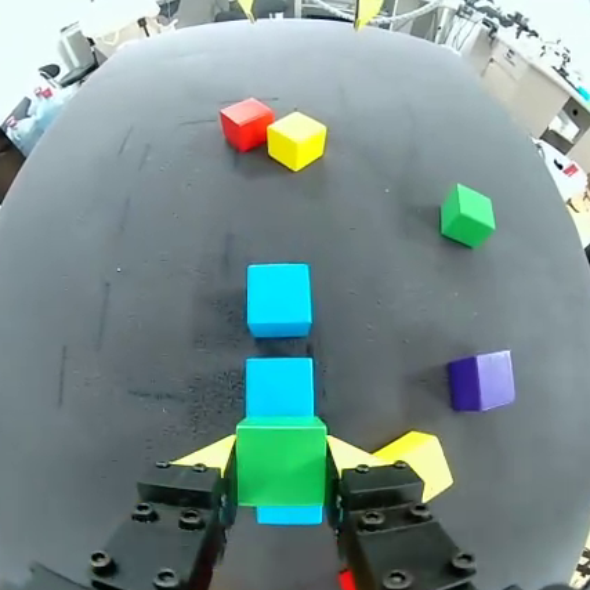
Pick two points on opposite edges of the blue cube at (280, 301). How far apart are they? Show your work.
Physical size ≈ 3.0 cm
Opposite edges: (248, 301), (311, 301)
Size in pixels = 311 - 248 = 63 px
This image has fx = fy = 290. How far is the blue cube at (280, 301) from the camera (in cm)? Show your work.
Distance = focal length * physical size / size in pixels = 290 * 3.0 / 63 = 13.8 cm
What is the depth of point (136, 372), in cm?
15.8
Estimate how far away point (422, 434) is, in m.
0.135
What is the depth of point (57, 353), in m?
0.160
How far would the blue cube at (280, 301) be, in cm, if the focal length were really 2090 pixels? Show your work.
Distance = focal length * physical size / size in pixels = 2090 * 3.0 / 63 = 99.5 cm
